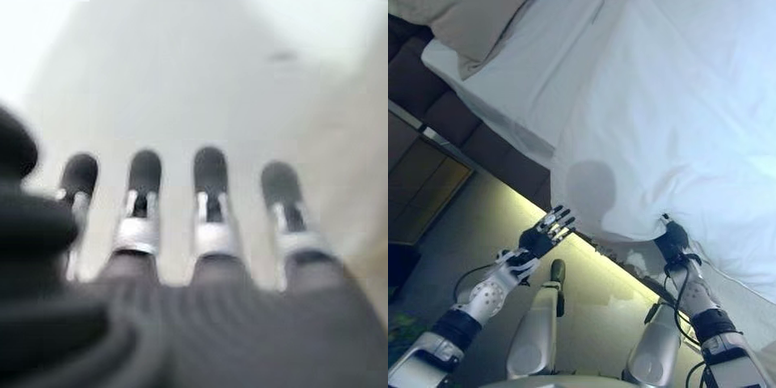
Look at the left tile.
[request] Estimate the distance between the camera and point column 335, row 171.
[reply] 0.301 m or so.
[request] how far away is point column 270, row 72 from the camera in this shot
[reply] Depth: 0.293 m.
[request] Tell me the distance from the viewpoint to point column 294, row 93.
[reply] It's roughly 0.292 m from the lens.
